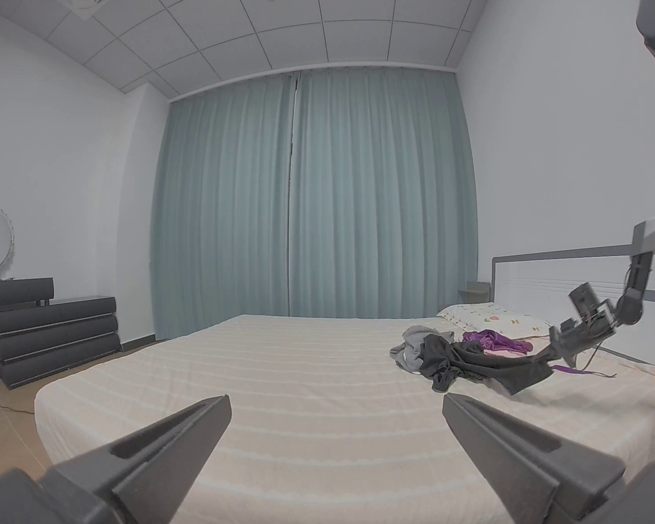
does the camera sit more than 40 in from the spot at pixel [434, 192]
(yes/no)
Yes
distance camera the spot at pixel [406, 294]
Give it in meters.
~1.893 m
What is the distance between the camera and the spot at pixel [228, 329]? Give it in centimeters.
~127.0 cm
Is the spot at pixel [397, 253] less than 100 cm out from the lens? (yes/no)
No
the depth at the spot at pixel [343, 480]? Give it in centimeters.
~26.8 cm
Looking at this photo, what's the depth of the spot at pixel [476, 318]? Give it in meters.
~1.095 m
